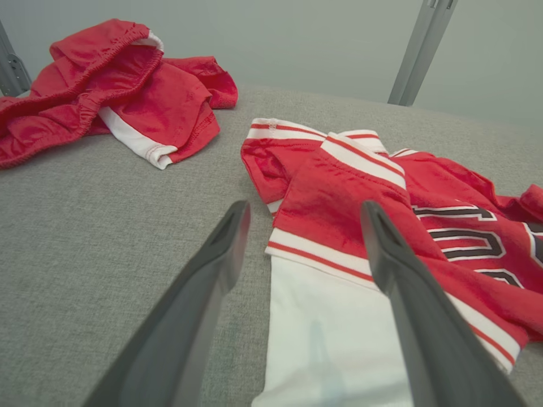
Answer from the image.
Operator: For this image, determine the depth of the cloth @ x=332, y=226. (in cm) Roughly is fine. Number only.
Robot: 18
Operator: Where along the depth axis is the spot at pixel x=363, y=306, counting from the camera in cm? Roughly is fine. Number only.
Robot: 16
Operator: What's the range from the camera to the spot at pixel x=535, y=303 in cm? Roughly is fine. Number only.
Robot: 14
Operator: how far away is the spot at pixel x=31, y=136 from the camera in this shot
(in cm) Roughly is fine. Number only.
Robot: 24
Operator: distance camera the spot at pixel x=35, y=326
(in cm) Roughly is fine. Number only.
Robot: 15
